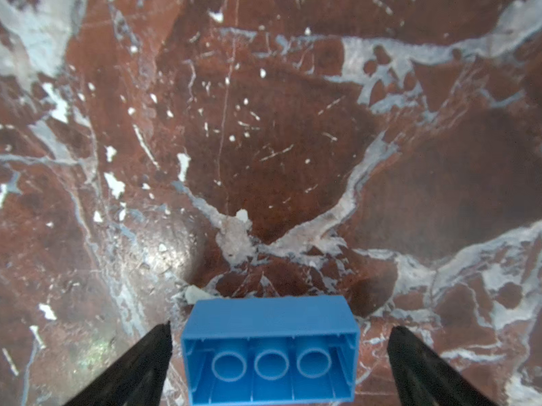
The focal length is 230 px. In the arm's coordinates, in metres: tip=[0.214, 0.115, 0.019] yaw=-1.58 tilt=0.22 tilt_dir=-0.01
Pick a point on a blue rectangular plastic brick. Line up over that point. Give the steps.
Blue rectangular plastic brick: pixel (270, 351)
Where the gripper would land: (274, 336)
Error right in the picture: about -0.001 m
Error up in the picture: about 0.003 m
Picture right, in the arm's axes = (cos(yaw), sin(yaw)) = (cos(-1.58), sin(-1.58)) = (-0.009, -1.000)
Picture up, in the arm's axes = (-sin(yaw), cos(yaw)) = (1.000, -0.009)
Move = error right * picture right + error up * picture up = -0.001 * (-0.009, -1.000) + 0.003 * (1.000, -0.009) = (0.003, 0.001) m
Goal = tip + move = (0.214, 0.115) + (0.003, 0.001) = (0.217, 0.116) m
Distance to move = sqrt(0.003^2 + 0.001^2) = 0.003 m
Lined up already (within 0.02 m)? 0.003 < 0.02, so yes
